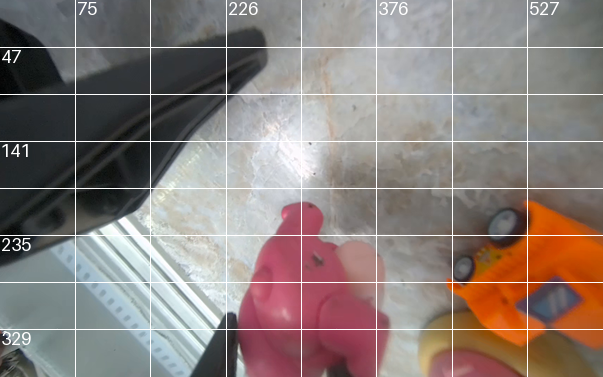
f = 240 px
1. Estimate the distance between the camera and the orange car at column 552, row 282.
about 7.6 centimeters
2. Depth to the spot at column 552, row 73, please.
about 7.7 centimeters
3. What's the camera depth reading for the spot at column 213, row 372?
about 6.2 centimeters
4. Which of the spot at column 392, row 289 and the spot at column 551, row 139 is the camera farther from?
the spot at column 392, row 289
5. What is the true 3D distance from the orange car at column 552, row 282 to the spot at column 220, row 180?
about 13.1 centimeters
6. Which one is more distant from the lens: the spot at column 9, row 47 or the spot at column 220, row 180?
the spot at column 220, row 180
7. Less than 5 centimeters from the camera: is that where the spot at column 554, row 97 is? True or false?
false
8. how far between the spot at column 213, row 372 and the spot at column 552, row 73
about 12.6 centimeters
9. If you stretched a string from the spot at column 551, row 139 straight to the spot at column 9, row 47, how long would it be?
about 17.9 centimeters
